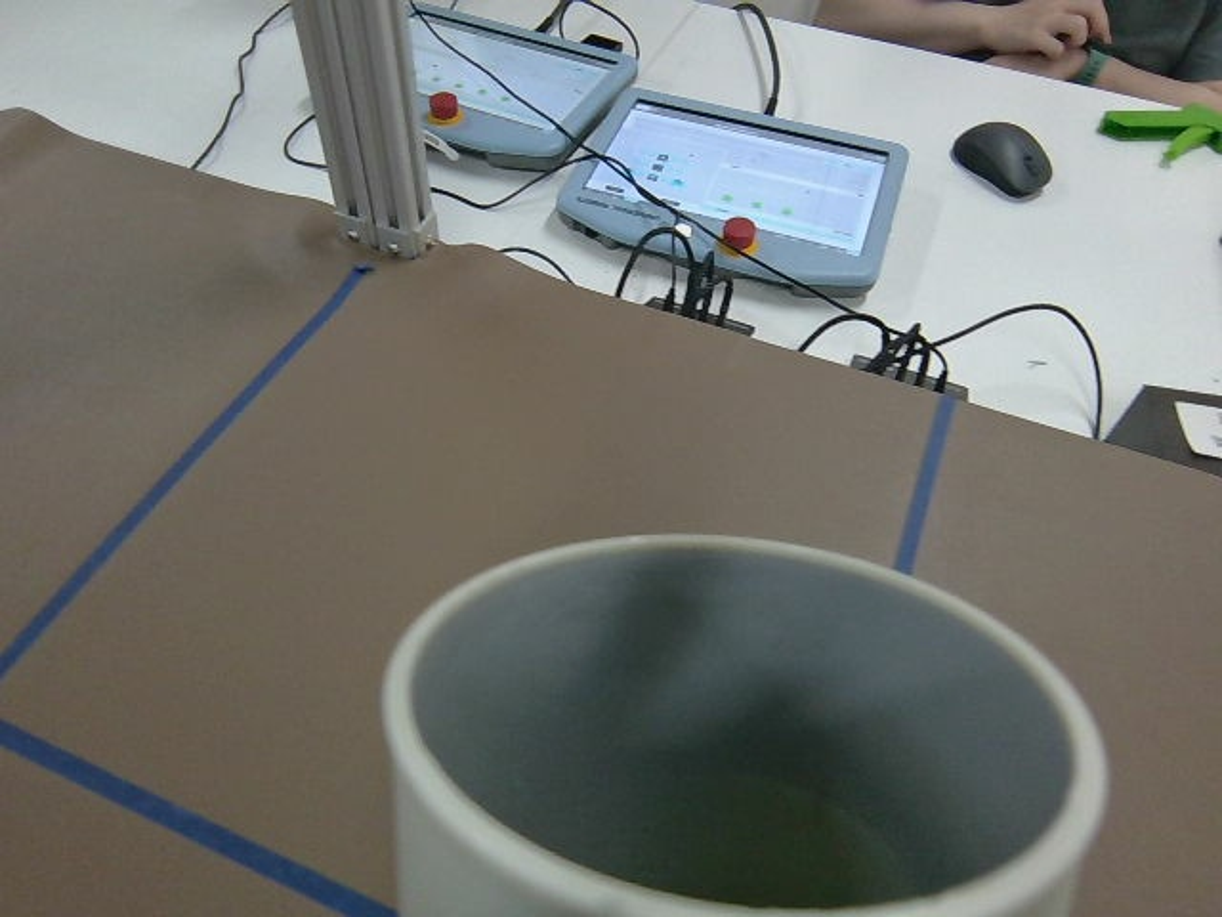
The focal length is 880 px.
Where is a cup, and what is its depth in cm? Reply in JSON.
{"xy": [652, 725], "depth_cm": 14.1}
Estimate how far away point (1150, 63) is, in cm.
113.3
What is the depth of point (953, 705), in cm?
12.7
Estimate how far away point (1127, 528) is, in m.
0.504
